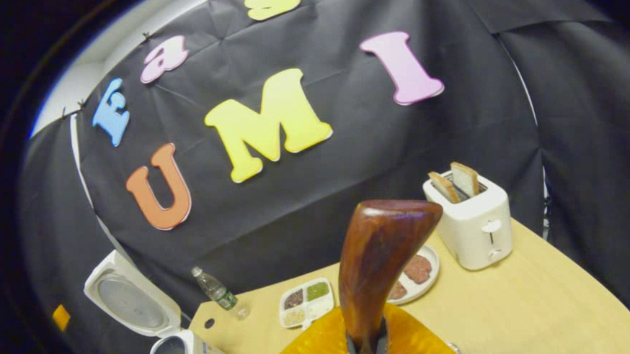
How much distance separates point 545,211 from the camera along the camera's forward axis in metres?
0.624

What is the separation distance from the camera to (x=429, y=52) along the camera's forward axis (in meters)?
0.604

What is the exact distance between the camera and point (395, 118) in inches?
25.91

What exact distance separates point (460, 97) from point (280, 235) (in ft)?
2.627

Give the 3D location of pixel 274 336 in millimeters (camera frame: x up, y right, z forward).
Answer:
(-433, -128, 440)

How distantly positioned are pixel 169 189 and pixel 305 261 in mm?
590

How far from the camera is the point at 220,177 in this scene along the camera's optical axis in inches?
29.15

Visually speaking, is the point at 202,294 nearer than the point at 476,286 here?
No

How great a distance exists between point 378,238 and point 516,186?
3.014 feet

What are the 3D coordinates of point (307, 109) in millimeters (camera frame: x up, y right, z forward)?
(242, -31, 699)

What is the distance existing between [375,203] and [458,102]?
75.7 cm

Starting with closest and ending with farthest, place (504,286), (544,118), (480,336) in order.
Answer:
(480,336), (504,286), (544,118)

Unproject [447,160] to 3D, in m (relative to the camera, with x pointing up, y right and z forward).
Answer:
(0.076, 0.421, 0.659)

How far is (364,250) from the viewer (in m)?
0.074

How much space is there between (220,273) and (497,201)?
91.2 centimetres

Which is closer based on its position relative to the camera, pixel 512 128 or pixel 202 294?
pixel 512 128

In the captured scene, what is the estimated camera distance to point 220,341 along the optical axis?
48.8 cm

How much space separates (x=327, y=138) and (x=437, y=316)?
60.4 centimetres

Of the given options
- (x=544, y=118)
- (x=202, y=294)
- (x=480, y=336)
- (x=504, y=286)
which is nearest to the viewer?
(x=480, y=336)

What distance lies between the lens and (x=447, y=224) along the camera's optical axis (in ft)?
1.260

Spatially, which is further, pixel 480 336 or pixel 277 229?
pixel 277 229

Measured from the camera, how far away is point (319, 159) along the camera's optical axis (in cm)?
70.9

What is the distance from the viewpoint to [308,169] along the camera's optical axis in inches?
28.19
